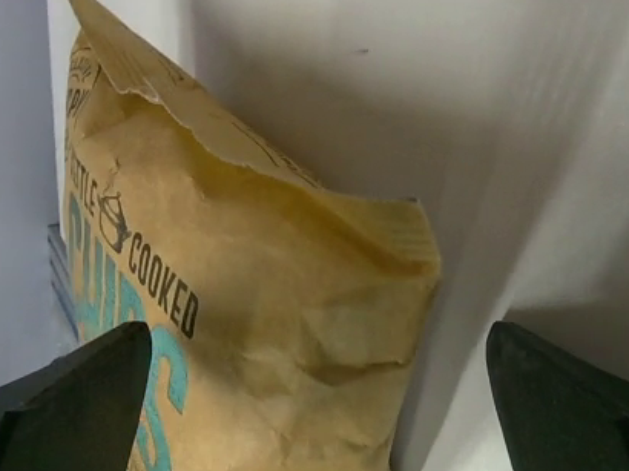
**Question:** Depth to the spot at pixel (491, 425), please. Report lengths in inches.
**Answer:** It's 6.1 inches away.

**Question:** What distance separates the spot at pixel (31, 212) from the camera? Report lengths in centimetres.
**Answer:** Roughly 60.6 centimetres.

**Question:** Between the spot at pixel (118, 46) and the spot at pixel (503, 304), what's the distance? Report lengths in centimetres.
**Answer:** Close to 15.9 centimetres.

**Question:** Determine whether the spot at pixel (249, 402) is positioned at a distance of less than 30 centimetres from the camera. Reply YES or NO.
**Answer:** YES.

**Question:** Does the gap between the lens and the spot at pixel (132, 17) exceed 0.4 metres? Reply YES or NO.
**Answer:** NO.

